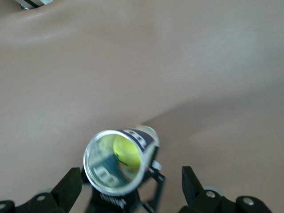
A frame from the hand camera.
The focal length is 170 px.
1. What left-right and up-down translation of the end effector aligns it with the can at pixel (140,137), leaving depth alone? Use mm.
Approximately 8 mm right and 11 mm up.
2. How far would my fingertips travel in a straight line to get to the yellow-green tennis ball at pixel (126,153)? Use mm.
88 mm from the fingertips.
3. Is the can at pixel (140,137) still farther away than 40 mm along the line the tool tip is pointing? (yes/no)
yes
